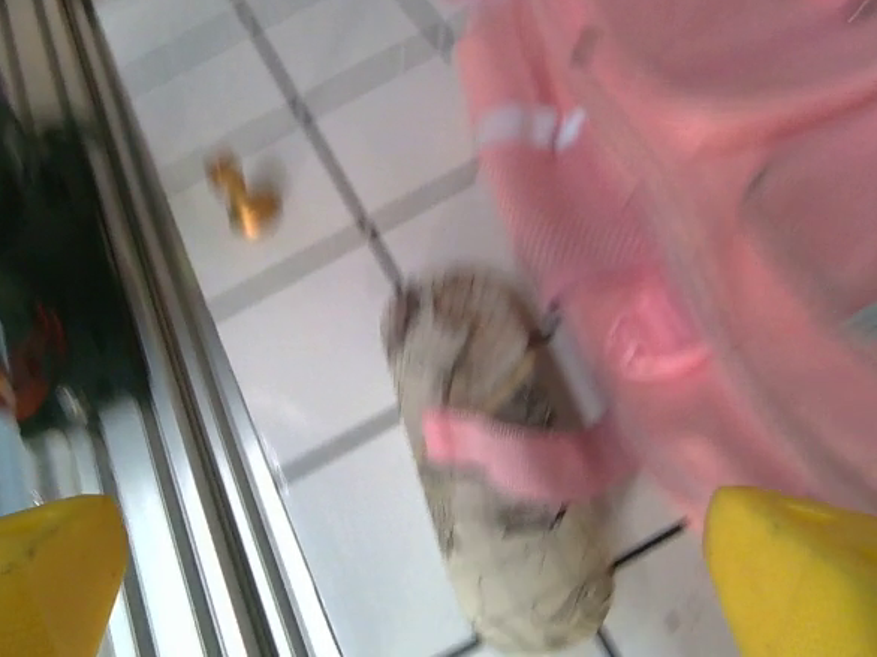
the bag near (11, 229) depth along approach from fingertips (cm) ... 20
left or right from the jaws to the bag near (11, 229) ... left
